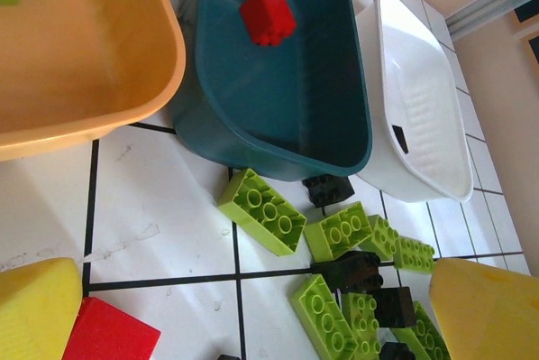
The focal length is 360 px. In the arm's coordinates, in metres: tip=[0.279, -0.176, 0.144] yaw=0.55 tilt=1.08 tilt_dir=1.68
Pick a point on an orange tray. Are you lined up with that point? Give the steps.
Orange tray: pixel (78, 43)
Going straight down, the gripper lands at: (94, 297)
Error right in the picture: about -0.041 m
Error up in the picture: about 0.148 m
Picture right, in the arm's axes = (cos(yaw), sin(yaw)) = (cos(0.55), sin(0.55)) = (0.853, 0.523)
Picture up, in the arm's axes = (-sin(yaw), cos(yaw)) = (-0.523, 0.853)
Move = error right * picture right + error up * picture up = -0.041 * (0.853, 0.523) + 0.148 * (-0.523, 0.853) = (-0.112, 0.105) m
New position = tip + move = (0.279, -0.176) + (-0.112, 0.105) = (0.167, -0.071) m
Distance to move = sqrt((-0.112)^2 + 0.105^2) = 0.154 m
Lined up (within 0.02 m)? 0.154 >= 0.02, so no
